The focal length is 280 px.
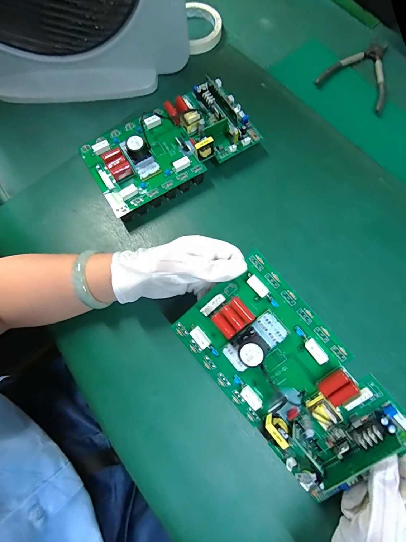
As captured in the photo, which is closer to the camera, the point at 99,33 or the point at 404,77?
the point at 99,33

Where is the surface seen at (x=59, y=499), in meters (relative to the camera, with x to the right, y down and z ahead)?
(-0.141, 0.225, 0.278)

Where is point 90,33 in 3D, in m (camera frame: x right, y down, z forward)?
(-0.158, -0.332, 0.399)

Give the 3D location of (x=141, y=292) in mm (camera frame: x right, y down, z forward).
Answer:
(-66, 23, 302)

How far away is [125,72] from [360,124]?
0.37 metres

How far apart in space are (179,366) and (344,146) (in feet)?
1.32

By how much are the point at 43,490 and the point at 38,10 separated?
0.55 meters

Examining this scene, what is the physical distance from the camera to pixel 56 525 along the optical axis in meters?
0.27

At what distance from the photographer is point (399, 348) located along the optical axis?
1.101 feet

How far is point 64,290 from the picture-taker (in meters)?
0.31

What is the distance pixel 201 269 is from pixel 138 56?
14.46 inches

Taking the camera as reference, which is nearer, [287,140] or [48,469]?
[48,469]

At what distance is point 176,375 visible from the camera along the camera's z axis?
1.111ft

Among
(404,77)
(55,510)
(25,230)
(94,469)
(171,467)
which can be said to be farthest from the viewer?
(404,77)

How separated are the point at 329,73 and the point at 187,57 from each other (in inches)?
9.03

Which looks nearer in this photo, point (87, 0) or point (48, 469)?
point (48, 469)

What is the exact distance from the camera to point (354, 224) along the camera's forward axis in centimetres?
38.1

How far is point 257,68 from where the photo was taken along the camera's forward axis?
46.3 cm

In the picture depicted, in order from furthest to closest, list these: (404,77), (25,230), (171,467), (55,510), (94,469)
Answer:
(404,77), (25,230), (94,469), (171,467), (55,510)

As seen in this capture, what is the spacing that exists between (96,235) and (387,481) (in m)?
0.41

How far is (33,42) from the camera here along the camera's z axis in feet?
1.32

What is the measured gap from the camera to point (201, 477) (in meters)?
0.31

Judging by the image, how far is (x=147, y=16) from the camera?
1.242 ft
